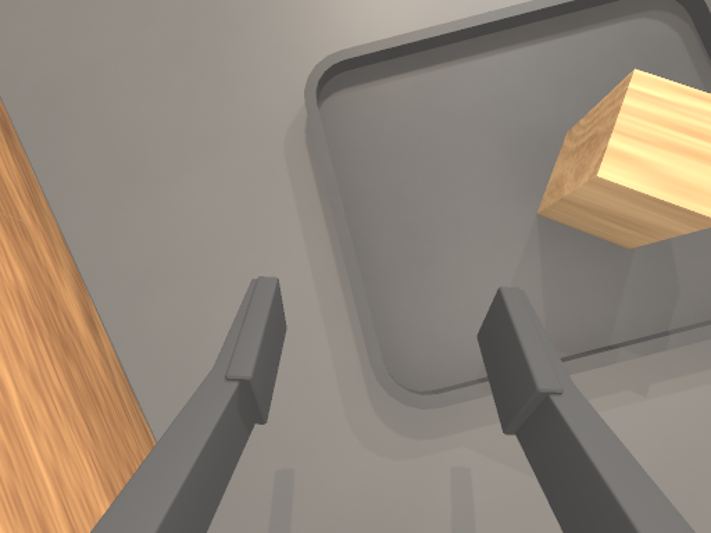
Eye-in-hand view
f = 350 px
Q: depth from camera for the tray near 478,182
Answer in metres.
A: 0.164
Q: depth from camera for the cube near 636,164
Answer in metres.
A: 0.118
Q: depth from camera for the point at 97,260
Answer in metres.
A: 0.169
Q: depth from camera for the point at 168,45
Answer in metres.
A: 0.185
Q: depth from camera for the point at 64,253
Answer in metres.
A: 0.230
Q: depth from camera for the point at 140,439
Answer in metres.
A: 0.206
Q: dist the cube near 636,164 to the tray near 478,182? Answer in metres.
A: 0.059
